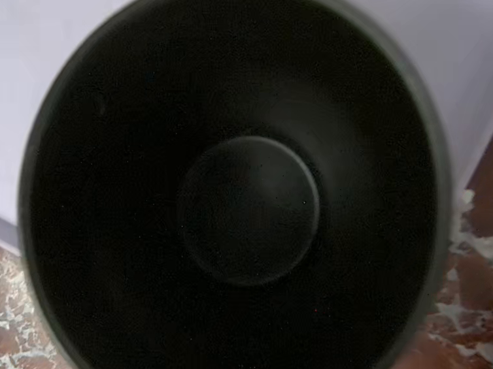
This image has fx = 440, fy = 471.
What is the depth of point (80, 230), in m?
0.116
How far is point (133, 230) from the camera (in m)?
0.149
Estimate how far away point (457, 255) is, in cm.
17.9
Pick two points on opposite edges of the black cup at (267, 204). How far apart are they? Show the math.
True span ≈ 8.7 cm
Edges: (19, 216), (448, 196)
Apparent span = √((448 - 19)² + (216 - 196)²) = 429 px
